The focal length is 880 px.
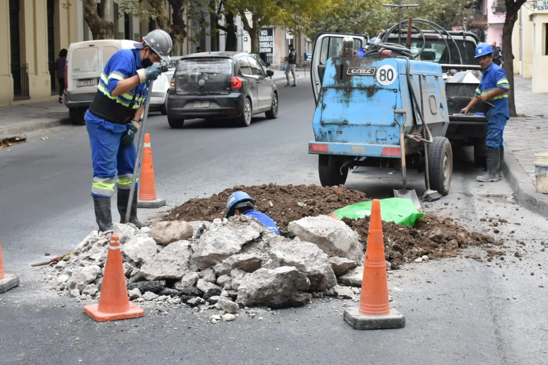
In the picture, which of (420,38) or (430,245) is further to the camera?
(420,38)

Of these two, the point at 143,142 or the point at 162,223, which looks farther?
the point at 143,142

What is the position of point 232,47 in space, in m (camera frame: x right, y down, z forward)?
(-1.84, -6.06, 39.12)

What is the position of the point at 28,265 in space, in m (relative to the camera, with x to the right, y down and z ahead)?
(-2.00, 0.67, 7.20)

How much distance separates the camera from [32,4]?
27.7 metres

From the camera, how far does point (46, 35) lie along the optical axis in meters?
28.7

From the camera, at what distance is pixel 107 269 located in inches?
224

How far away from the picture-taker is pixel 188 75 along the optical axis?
19.8 m

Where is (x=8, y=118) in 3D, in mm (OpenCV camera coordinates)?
(-6447, -1569, 21415)

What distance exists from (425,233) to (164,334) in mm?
3207

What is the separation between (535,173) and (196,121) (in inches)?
500

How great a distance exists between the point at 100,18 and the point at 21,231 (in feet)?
47.7

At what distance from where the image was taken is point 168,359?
16.3ft

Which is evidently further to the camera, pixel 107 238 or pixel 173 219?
pixel 173 219

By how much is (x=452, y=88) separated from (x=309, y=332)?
334 inches

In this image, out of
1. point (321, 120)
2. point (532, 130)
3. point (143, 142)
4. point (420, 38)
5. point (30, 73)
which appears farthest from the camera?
point (30, 73)

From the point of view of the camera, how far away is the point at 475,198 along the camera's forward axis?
10.7 metres

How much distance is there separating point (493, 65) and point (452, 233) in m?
4.65

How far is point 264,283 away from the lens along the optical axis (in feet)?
19.2

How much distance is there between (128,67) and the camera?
783cm

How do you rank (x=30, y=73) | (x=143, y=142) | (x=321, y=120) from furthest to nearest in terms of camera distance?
(x=30, y=73) > (x=321, y=120) > (x=143, y=142)

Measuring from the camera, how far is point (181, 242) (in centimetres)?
659

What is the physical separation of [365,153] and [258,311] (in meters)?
4.60
